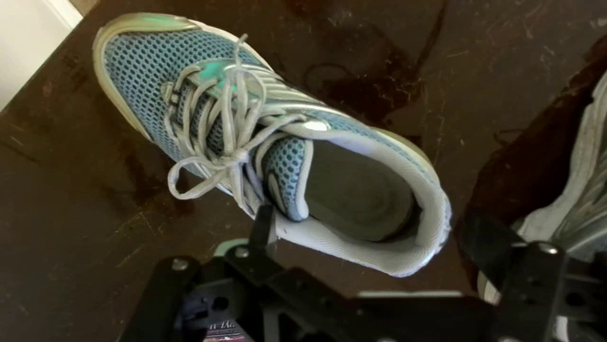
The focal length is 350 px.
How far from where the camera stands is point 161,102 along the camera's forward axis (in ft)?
0.676

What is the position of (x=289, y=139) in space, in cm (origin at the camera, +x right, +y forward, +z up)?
(-0.8, 16.9, 1.7)

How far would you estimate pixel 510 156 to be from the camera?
0.264 meters

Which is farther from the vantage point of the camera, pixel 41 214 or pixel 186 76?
pixel 41 214

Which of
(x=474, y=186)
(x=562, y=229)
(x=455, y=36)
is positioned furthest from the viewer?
(x=474, y=186)

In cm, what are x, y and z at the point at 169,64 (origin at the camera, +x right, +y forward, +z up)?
(-7.9, 20.1, 6.3)

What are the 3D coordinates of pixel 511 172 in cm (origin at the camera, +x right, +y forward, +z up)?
(15.7, 26.6, 0.1)

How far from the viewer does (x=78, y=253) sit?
33.3cm

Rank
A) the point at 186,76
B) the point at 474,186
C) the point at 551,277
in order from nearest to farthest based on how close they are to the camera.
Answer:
the point at 551,277
the point at 186,76
the point at 474,186

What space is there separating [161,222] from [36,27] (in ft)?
0.648

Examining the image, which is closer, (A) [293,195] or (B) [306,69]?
(A) [293,195]

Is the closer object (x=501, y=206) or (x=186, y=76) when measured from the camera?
(x=186, y=76)

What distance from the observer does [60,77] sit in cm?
29.1

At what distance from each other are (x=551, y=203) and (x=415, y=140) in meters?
0.106

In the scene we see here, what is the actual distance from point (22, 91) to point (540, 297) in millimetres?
381

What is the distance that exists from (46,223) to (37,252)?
3.5 cm

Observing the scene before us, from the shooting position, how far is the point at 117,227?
320mm

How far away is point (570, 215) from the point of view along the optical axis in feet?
0.741

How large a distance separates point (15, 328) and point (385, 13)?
471 mm

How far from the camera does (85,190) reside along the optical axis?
1.033 ft

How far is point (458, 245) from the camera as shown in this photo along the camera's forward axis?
0.934 feet

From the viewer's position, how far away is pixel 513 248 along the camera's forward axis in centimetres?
12.5

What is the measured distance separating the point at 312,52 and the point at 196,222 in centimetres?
17.5
